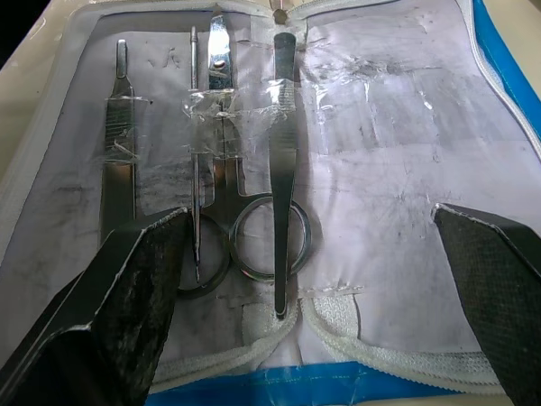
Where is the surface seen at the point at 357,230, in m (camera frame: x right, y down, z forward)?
(0.024, 0.008, 0.098)

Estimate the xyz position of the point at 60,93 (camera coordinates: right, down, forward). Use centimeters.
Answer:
(-7.7, -4.0, 12.8)

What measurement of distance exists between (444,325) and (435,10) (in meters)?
0.13

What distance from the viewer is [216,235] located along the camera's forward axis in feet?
0.33

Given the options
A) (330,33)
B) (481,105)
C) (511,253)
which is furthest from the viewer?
(330,33)

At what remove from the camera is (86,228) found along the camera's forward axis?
102 mm

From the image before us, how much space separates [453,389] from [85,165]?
0.391 ft

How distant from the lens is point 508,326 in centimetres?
6.7

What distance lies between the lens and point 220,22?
0.15m

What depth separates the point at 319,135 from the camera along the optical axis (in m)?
0.12

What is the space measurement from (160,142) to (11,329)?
66 mm

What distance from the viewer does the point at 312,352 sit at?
8.4cm

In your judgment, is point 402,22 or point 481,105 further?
point 402,22

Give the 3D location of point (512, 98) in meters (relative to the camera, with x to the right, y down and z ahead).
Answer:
(0.084, -0.036, 0.117)

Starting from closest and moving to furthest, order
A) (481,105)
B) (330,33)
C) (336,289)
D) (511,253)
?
(511,253) → (336,289) → (481,105) → (330,33)

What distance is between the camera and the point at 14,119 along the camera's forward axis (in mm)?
121

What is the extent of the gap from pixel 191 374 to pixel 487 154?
4.13 inches

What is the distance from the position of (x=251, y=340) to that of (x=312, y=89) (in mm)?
86

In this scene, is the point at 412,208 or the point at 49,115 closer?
the point at 412,208

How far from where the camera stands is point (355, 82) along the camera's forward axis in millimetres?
125

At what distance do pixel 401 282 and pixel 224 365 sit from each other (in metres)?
0.05

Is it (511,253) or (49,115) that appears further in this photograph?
(49,115)

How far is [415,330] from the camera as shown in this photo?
0.281ft
